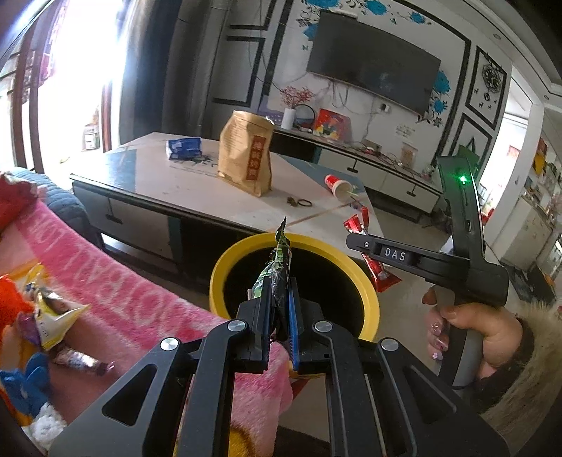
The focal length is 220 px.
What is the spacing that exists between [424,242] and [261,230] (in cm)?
179.2

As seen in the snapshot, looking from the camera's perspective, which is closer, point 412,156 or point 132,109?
point 132,109

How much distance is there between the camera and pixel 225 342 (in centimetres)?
6.6

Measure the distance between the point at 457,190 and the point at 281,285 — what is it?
0.488 ft

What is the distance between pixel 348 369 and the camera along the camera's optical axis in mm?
55

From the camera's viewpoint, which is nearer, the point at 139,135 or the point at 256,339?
the point at 256,339

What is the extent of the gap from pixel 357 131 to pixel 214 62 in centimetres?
156.2

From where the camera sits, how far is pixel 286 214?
0.65 meters

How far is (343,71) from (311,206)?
5.639 ft

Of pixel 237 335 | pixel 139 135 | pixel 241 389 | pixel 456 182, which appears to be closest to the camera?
pixel 237 335

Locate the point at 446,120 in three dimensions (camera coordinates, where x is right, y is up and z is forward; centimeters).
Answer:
(176.0, 116.8, 153.5)

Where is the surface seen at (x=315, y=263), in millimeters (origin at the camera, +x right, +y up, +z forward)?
(72, -65, 429)

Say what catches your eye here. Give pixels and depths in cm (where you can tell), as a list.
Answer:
- red wrapper (381,274): 20.4 cm
- green snack wrapper (278,264)
- pink blanket (116,281): 19.3 cm
- yellow-rimmed black bin (225,267): 32.9 cm

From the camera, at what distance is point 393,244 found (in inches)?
6.11

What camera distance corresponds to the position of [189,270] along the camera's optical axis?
0.72m

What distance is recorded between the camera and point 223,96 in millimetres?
1939

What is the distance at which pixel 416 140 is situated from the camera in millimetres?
1777

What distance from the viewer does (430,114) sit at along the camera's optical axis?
1577mm
